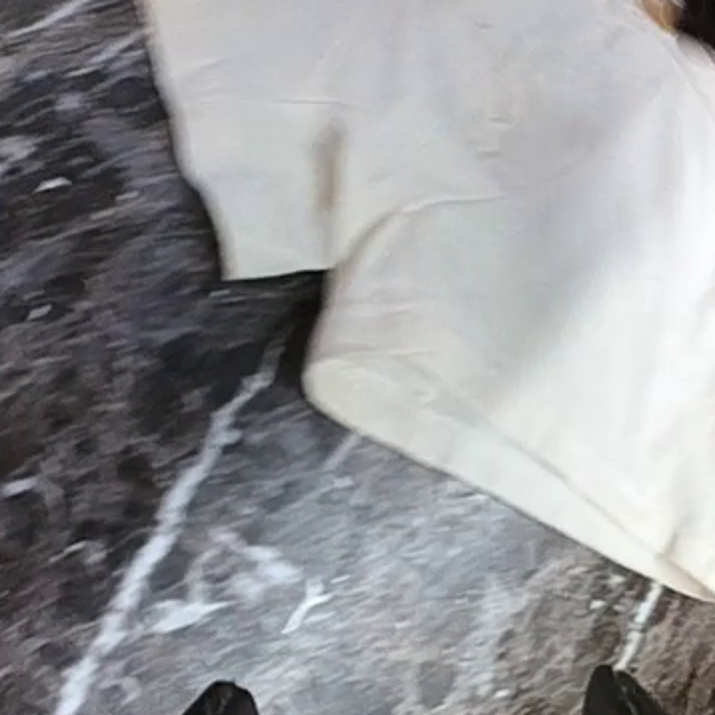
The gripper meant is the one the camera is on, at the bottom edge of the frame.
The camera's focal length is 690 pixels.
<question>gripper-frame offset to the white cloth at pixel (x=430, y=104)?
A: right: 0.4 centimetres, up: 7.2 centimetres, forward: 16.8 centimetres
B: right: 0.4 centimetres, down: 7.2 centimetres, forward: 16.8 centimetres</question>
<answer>A</answer>
